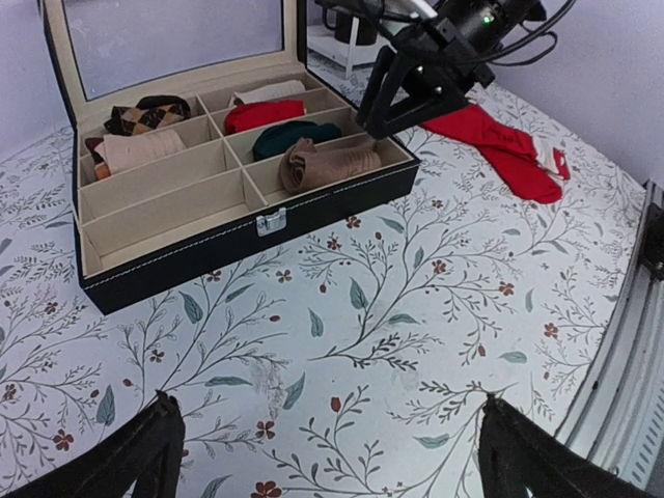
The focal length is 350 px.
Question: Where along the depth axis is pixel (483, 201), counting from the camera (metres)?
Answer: 0.395 m, roughly.

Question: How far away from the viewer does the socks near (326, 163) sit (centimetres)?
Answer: The depth is 32.2 cm.

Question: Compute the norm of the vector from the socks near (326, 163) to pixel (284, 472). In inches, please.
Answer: Around 10.2 in.

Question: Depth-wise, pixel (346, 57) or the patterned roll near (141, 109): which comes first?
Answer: The patterned roll near (141, 109), it seems.

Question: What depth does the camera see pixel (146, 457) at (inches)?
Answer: Around 2.8 in.

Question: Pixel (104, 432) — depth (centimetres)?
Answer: About 20.2 cm from the camera.

